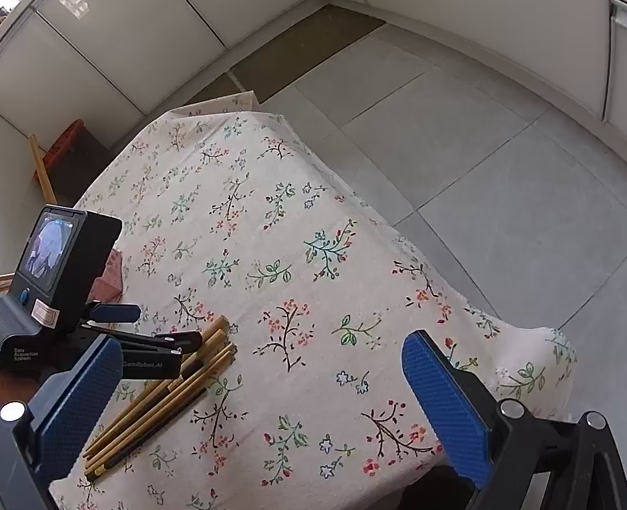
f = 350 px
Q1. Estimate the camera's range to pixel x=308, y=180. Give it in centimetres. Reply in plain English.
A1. The camera sees pixel x=308, y=180 at a depth of 33.1 cm.

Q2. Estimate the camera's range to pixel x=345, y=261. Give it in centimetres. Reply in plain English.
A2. The camera sees pixel x=345, y=261 at a depth of 27.0 cm.

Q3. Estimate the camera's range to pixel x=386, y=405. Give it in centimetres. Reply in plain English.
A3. The camera sees pixel x=386, y=405 at a depth of 20.6 cm.

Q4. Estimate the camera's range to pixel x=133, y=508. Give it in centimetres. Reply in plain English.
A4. The camera sees pixel x=133, y=508 at a depth of 23.1 cm.

